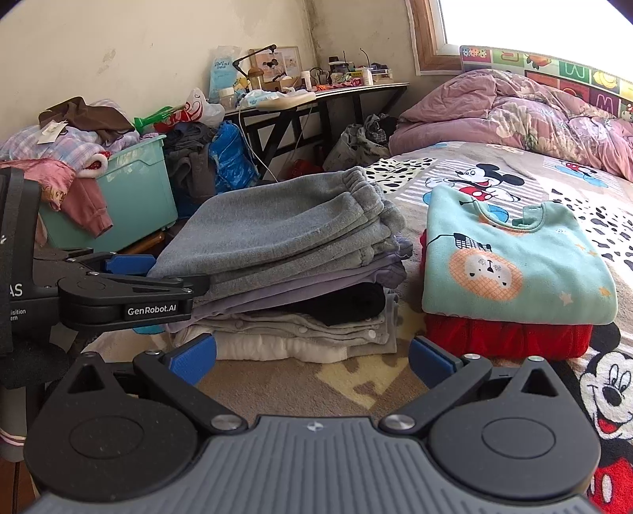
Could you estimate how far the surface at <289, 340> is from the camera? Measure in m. Around 0.284 m
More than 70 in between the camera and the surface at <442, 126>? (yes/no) No
